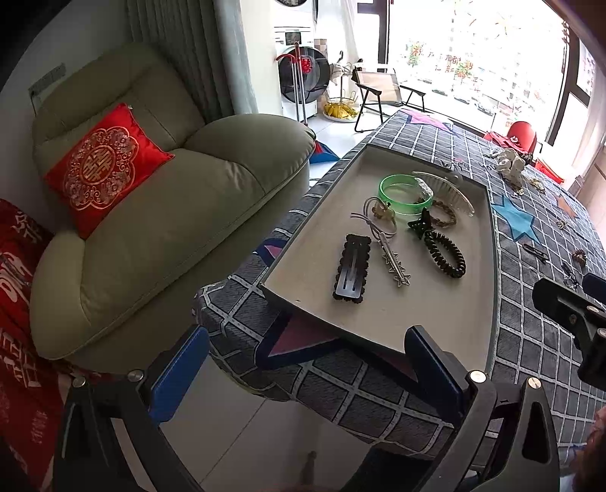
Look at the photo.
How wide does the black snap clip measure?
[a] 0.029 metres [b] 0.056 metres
a

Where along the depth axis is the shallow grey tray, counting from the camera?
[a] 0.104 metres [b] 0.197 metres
b

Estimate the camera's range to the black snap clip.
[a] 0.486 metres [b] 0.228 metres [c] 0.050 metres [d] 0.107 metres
b

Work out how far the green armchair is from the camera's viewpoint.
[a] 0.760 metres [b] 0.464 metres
b

